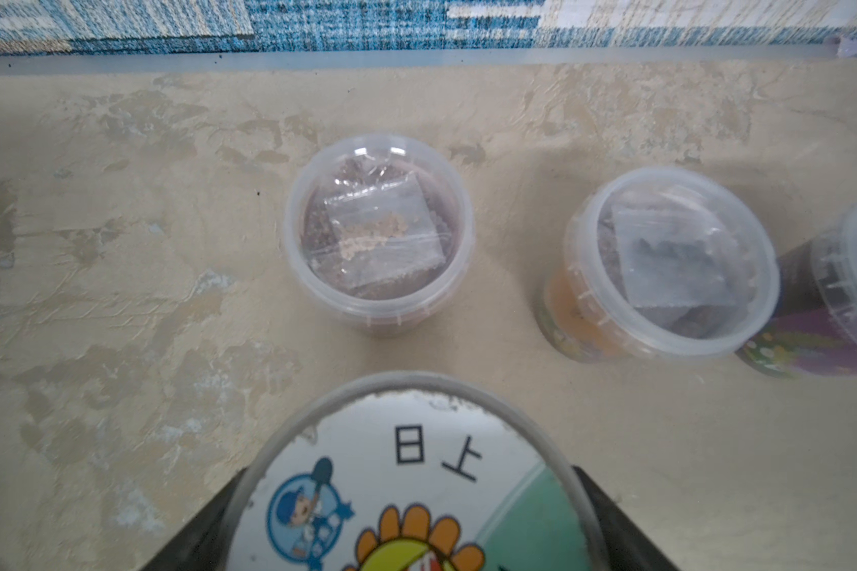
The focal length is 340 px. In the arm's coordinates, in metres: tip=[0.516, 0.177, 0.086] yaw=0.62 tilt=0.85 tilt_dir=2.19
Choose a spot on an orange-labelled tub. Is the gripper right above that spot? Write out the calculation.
Orange-labelled tub: at (665, 265)
Where the gripper would land: (409, 497)
Gap right in the picture ≈ 0.094 m
Gap up in the picture ≈ 0.072 m
Picture right, in the arm's axes = (cos(yaw), sin(yaw)) = (cos(0.62), sin(0.62)) = (0.814, 0.581)
Picture up, in the arm's axes = (-sin(yaw), cos(yaw)) = (-0.581, 0.814)
Move = gap right * picture right + gap up * picture up = 0.094 * (0.814, 0.581) + 0.072 * (-0.581, 0.814) = (0.035, 0.113) m
Target = tip + move = (0.516, 0.177) + (0.035, 0.113) = (0.551, 0.290) m
Distance to move = sqrt(0.035^2 + 0.113^2) = 0.118 m
Lined up (within 0.02 m)? 0.118 >= 0.02, so no
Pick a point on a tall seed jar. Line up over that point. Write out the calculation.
Tall seed jar: at (401, 554)
Where the gripper would land: (409, 497)
Gap right in the picture ≈ -0.002 m
Gap up in the picture ≈ -0.007 m
Picture right, in the arm's axes = (cos(yaw), sin(yaw)) = (cos(0.62), sin(0.62)) = (0.814, 0.581)
Picture up, in the arm's axes = (-sin(yaw), cos(yaw)) = (-0.581, 0.814)
Move = gap right * picture right + gap up * picture up = -0.002 * (0.814, 0.581) + (-0.007) * (-0.581, 0.814) = (0.002, -0.007) m
Target = tip + move = (0.516, 0.177) + (0.002, -0.007) = (0.518, 0.170) m
Distance to move = sqrt(0.002^2 + (-0.007)^2) = 0.007 m
Already lined up (within 0.02 m)? 0.007 < 0.02, so yes
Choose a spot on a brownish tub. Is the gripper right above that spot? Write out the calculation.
Brownish tub: at (378, 232)
Where the gripper would land: (409, 497)
Gap right in the picture ≈ -0.012 m
Gap up in the picture ≈ 0.080 m
Picture right, in the arm's axes = (cos(yaw), sin(yaw)) = (cos(0.62), sin(0.62)) = (0.814, 0.581)
Picture up, in the arm's axes = (-sin(yaw), cos(yaw)) = (-0.581, 0.814)
Move = gap right * picture right + gap up * picture up = -0.012 * (0.814, 0.581) + 0.080 * (-0.581, 0.814) = (-0.056, 0.058) m
Target = tip + move = (0.516, 0.177) + (-0.056, 0.058) = (0.460, 0.235) m
Distance to move = sqrt((-0.056)^2 + 0.058^2) = 0.081 m
Lined up (within 0.02 m)? 0.081 >= 0.02, so no
